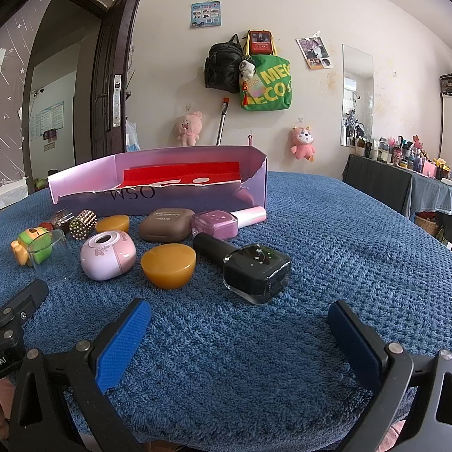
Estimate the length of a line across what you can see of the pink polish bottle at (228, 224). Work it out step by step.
Physical span: about 2.3 cm
Endpoints: (228, 213), (230, 238)
Span in pixels = sqrt((230 - 228)^2 + (238 - 213)^2) = 25 px
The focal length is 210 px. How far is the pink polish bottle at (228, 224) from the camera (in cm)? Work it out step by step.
Depth = focal length * physical span / span in pixels = 210 * 2.3 / 25 = 19.3 cm
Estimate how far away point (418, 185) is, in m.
0.810
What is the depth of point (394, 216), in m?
0.273
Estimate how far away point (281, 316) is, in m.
0.112
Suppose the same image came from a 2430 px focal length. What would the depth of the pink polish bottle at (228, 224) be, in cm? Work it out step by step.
Depth = focal length * physical span / span in pixels = 2430 * 2.3 / 25 = 223.6 cm
